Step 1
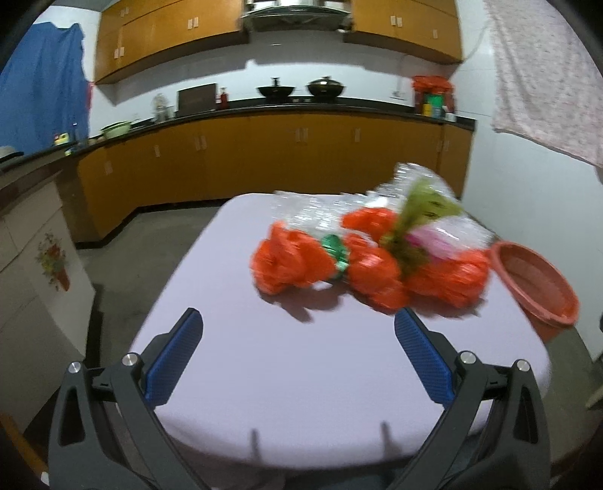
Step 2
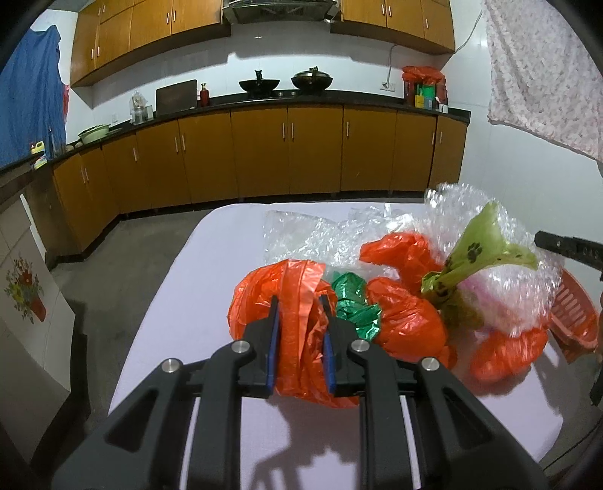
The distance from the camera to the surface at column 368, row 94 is 171 cm.
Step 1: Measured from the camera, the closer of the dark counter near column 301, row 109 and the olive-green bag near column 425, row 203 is the olive-green bag.
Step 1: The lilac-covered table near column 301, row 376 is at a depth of 19 cm.
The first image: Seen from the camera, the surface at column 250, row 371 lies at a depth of 19 cm.
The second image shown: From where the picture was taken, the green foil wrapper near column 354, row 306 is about 20 cm away.
